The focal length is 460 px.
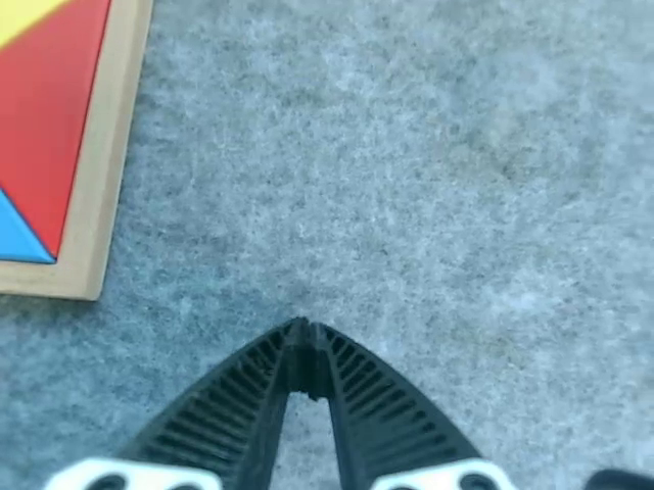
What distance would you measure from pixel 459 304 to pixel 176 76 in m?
0.12

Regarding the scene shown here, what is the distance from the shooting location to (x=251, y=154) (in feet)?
0.49

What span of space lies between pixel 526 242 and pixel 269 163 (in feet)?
0.28

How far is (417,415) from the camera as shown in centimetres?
9.1

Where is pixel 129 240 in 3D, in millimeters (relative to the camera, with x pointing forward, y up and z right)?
(145, 2, -65)

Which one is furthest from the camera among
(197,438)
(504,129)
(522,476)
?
(504,129)

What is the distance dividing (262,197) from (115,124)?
0.169 ft

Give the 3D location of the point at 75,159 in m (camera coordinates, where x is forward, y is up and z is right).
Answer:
(0.141, 0.026, -0.080)

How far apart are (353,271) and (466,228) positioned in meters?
0.04

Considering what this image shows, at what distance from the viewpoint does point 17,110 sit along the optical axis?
143mm

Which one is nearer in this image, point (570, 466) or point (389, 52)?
point (570, 466)

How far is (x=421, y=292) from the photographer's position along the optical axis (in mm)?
141

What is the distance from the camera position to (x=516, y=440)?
133 mm

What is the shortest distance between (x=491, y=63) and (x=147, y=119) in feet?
0.38

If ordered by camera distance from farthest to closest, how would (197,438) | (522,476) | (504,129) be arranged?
1. (504,129)
2. (522,476)
3. (197,438)

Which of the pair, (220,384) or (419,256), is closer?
(220,384)

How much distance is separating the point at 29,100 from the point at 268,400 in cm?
12.3

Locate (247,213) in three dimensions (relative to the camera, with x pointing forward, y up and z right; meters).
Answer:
(0.147, 0.010, -0.028)

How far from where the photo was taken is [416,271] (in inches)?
5.61

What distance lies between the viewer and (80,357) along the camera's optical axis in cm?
13.8

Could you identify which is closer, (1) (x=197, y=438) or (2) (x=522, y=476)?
(1) (x=197, y=438)

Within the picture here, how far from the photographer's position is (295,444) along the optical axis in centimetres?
13.3

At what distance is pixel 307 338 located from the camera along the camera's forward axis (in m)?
0.12
